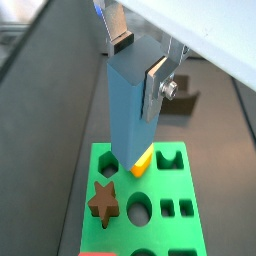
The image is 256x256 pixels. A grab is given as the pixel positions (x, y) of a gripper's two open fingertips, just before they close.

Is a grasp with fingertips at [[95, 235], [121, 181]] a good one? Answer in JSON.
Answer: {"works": true}

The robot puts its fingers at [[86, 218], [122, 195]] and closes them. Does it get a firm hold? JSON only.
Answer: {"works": true}

